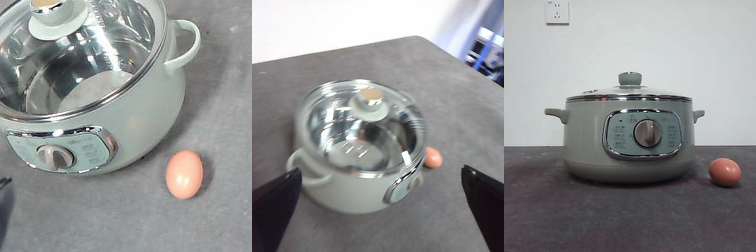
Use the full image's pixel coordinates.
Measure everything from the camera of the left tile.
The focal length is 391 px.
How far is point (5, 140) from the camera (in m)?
0.56
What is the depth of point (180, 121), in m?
0.52
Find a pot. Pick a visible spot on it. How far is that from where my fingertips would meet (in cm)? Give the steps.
Where the fingertips would meet: at (157, 188), depth ~ 13.4 cm
Pot: at (89, 114), depth ~ 39.1 cm
Ahead = object depth - fingertip depth = 39.1 - 13.4 = 25.7 cm
Right of the fingertips ~ -6.8 cm
Down from the fingertips ~ -2.4 cm
Straight-line distance = sqrt(ahead**2 + right**2 + down**2) = sqrt(25.7**2 + (-6.8)**2 + (-2.4)**2) = 26.7 cm
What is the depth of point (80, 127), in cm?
40.0
